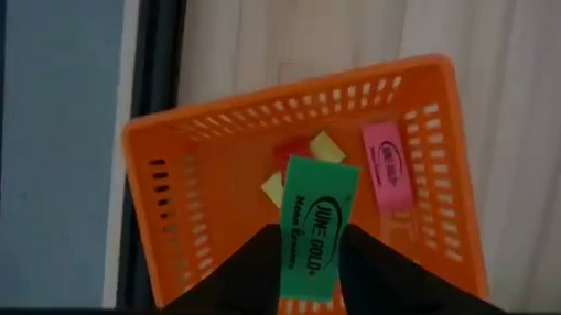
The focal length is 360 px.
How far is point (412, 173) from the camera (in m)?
0.195
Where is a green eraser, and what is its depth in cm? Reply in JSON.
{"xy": [321, 182], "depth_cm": 9.5}
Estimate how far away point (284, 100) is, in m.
0.164
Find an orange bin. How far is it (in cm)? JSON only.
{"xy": [198, 147], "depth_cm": 21.4}
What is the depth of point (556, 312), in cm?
19.8
